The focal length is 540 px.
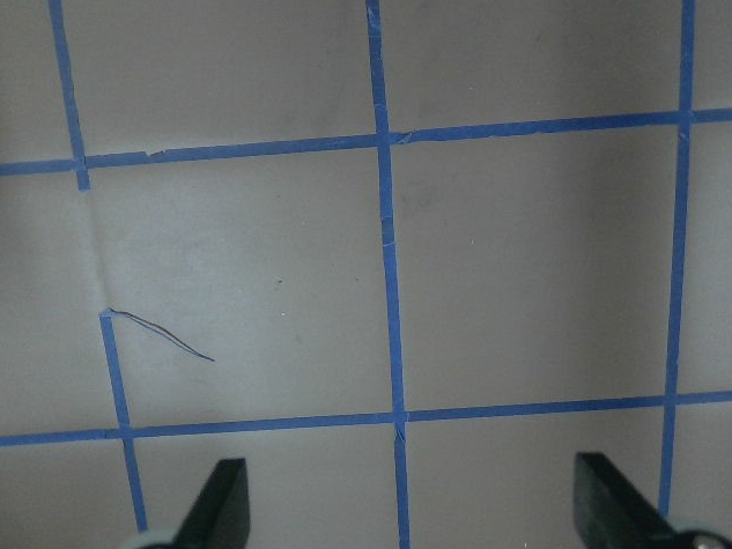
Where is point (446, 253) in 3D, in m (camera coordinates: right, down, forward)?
(0.067, -0.017, 0.448)

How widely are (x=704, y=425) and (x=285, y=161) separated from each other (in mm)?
435

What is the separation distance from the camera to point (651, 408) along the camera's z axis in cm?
47.5

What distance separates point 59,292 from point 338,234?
0.245 metres

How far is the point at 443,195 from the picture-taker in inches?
17.25

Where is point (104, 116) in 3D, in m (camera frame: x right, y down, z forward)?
(-0.208, -0.126, 0.429)

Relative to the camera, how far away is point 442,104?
1.387 feet

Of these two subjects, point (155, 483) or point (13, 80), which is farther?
point (155, 483)

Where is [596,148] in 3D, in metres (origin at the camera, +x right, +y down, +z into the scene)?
(0.184, -0.101, 0.428)

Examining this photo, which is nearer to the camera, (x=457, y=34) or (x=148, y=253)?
(x=457, y=34)

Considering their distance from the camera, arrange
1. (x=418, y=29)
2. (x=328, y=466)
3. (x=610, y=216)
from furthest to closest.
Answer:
1. (x=328, y=466)
2. (x=610, y=216)
3. (x=418, y=29)

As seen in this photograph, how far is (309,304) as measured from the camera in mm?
459

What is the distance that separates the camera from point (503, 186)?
43.6 centimetres

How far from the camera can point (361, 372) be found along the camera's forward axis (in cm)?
47.2

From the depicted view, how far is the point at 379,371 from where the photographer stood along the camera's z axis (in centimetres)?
47.1

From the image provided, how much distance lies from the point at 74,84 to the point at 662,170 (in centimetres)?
47.3

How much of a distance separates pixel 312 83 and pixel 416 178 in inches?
4.35

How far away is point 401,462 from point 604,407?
187 mm

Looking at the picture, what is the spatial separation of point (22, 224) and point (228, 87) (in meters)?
0.209

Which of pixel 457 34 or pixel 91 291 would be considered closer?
pixel 457 34

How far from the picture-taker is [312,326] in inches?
18.25

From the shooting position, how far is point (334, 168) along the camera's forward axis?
1.426ft

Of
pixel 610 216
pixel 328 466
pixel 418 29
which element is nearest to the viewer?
pixel 418 29
